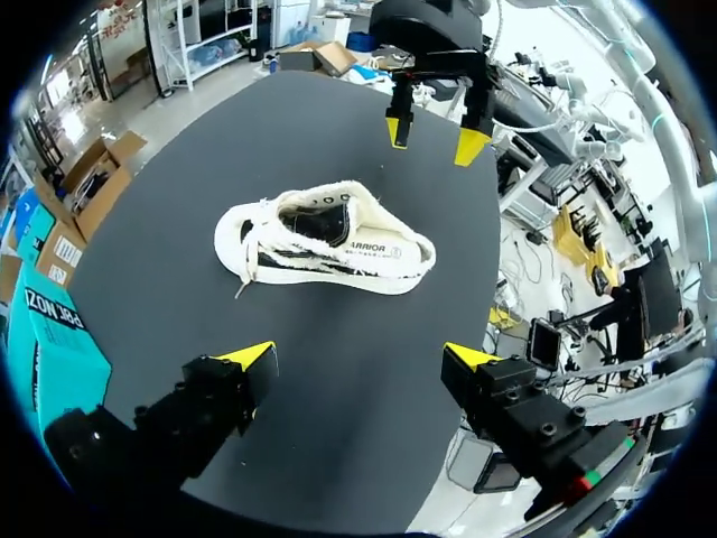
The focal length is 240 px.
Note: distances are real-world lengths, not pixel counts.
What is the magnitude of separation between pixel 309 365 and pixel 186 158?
42.1cm

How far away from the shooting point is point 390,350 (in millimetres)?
264

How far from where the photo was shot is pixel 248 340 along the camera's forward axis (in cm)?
23.6

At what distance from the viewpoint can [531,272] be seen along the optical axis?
1.410m

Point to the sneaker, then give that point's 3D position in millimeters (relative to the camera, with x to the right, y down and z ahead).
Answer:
[326, 238], at (-31, -23, 214)

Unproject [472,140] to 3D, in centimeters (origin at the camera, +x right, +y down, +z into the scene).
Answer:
(9.5, -10.5, 16.6)

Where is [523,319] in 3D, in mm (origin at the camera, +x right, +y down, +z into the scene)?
(1044, 363, 1231)

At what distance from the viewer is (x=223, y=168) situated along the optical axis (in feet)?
1.069

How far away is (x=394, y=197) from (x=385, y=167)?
0.070 m

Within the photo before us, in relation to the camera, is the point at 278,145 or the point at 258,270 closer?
the point at 258,270

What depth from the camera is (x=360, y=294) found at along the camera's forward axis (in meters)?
0.285

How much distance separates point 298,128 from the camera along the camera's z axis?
39.7cm

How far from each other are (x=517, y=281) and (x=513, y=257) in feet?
0.612

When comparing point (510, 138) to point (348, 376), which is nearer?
point (348, 376)

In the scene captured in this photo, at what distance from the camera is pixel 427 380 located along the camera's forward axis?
0.841 feet

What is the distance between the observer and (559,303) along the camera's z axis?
1.379 metres

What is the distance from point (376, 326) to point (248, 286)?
0.530 ft

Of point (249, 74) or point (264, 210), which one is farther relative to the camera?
point (249, 74)
